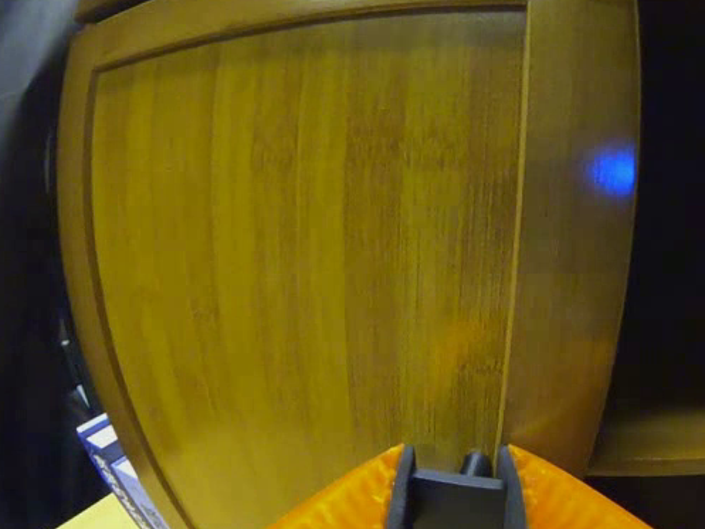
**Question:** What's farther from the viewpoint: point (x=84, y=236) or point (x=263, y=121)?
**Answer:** point (x=84, y=236)

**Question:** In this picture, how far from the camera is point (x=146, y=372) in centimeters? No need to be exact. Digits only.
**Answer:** 21

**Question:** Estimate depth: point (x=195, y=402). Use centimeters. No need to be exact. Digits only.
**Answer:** 20

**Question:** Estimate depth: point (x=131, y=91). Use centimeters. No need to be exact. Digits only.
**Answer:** 17

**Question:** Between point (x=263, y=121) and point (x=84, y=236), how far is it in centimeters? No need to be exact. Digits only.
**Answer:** 13

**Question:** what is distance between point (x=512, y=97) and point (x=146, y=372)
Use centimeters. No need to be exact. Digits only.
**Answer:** 21

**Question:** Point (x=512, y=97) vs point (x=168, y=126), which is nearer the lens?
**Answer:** point (x=512, y=97)

